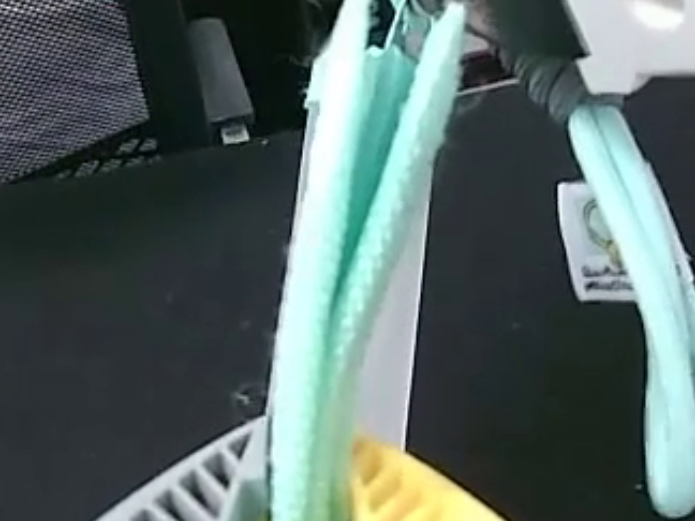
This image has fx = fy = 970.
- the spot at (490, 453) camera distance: 35cm
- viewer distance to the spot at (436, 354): 39cm
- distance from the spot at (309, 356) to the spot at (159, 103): 54cm
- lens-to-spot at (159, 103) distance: 65cm
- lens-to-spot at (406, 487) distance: 12cm
